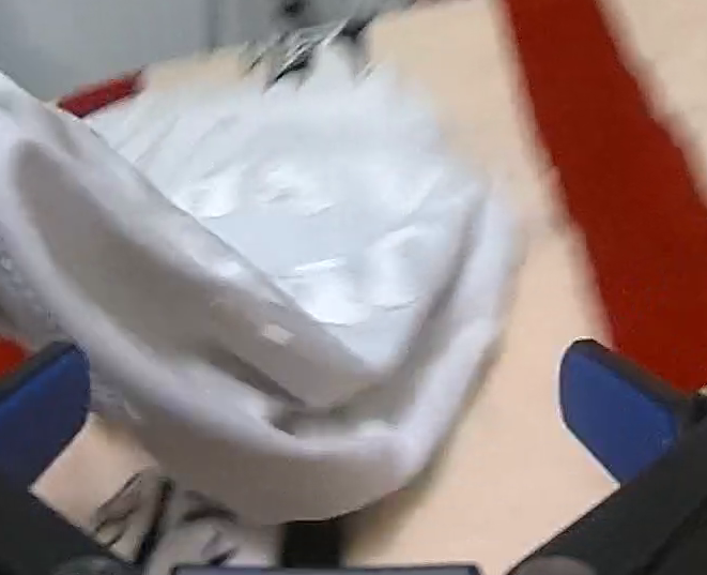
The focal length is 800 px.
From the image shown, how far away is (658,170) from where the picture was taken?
42.3 cm

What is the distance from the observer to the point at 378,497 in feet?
0.82

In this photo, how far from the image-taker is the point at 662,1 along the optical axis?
57.4 centimetres

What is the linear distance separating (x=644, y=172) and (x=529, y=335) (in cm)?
15.8

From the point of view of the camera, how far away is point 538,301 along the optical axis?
1.135 feet

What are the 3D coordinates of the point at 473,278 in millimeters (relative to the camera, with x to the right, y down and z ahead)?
(52, -3, 341)

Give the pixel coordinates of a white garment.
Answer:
(269,226)

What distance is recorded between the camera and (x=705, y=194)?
1.292 feet

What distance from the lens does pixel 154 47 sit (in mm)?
1848

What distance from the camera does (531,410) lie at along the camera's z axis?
290 mm

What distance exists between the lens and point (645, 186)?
0.41 metres

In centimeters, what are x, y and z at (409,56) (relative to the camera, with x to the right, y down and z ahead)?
(4.6, -18.5, 61.8)

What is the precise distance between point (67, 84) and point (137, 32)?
0.25 metres

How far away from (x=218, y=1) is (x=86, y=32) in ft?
1.74

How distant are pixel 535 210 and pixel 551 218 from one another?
0.042ft
